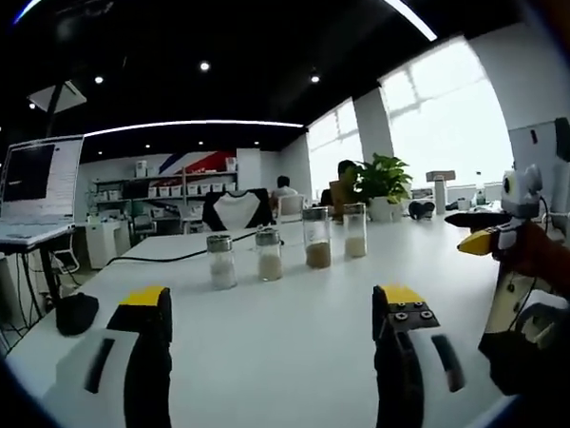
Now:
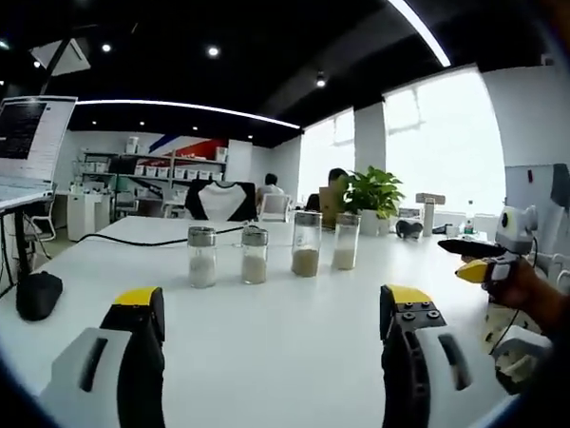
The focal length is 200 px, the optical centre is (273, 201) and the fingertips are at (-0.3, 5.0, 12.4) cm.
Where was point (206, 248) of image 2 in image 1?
[225, 254]
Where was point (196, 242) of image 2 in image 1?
[214, 248]
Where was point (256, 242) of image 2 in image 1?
[269, 242]
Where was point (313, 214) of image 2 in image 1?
[318, 209]
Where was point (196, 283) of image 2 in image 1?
[218, 286]
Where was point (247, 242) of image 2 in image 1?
[261, 243]
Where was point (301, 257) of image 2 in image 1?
[314, 250]
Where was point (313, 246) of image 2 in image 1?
[324, 239]
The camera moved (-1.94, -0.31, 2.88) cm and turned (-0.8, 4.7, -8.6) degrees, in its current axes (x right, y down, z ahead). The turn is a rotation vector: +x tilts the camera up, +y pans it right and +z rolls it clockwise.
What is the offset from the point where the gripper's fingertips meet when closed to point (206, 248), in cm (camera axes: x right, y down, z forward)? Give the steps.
Match in image 1: (225, 254)
Lens distortion: small
Without the rotation = (225, 254) rotated by (0.8, -4.7, 8.6) degrees = (200, 243)
Shift in x = 200 − 206 = -6 px, too small to triangulate
Depth ≈ 27.2 cm
Right of the camera ≈ -9.7 cm
Down from the camera ≈ 6.8 cm
From the fingertips = (right, down, depth) − fingertips = (-9.7, 6.8, 27.2) − (-0.3, 5.0, 12.4) = (-9.4, 1.8, 14.8) cm
Between the fingers? no
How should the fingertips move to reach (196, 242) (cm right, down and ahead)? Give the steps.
Match in image 1: (214, 248)
Lens distortion: small
Without the rotation = (214, 248) rotated by (0.8, -4.7, 8.6) degrees = (190, 236)
Shift in x = 190 − 196 = -6 px, too small to triangulate
Depth ≈ 26.8 cm
Right of the camera ≈ -11.2 cm
Down from the camera ≈ 5.8 cm
From the fingertips = (right, down, depth) − fingertips = (-11.2, 5.8, 26.8) − (-0.3, 5.0, 12.4) = (-10.9, 0.8, 14.4) cm
Between the fingers? no
